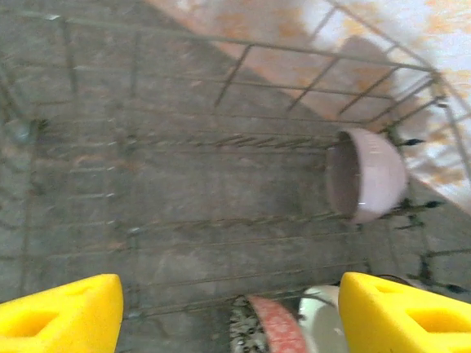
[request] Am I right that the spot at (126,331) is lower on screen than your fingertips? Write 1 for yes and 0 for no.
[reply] 1
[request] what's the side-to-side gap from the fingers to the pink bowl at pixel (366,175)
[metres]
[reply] right: 0.139 metres
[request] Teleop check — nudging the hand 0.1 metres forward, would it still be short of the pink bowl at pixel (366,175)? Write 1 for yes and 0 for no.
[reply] 1
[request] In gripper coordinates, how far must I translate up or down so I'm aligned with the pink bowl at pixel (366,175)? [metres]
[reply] down: 0.077 metres
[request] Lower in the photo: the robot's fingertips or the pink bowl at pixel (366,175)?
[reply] the robot's fingertips
